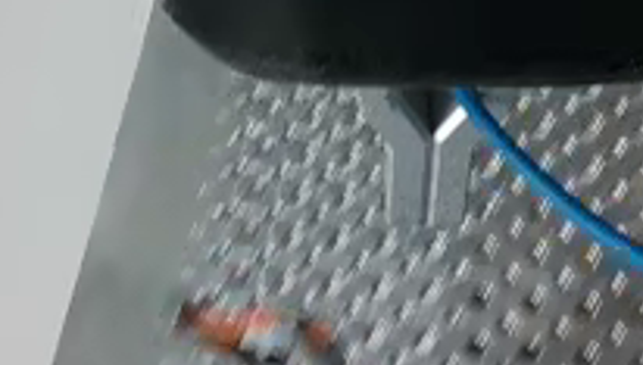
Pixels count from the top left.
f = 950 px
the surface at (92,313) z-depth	16.2 inches
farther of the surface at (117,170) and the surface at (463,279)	the surface at (117,170)
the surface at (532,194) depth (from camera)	14.9 inches
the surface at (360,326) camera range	14.7 inches
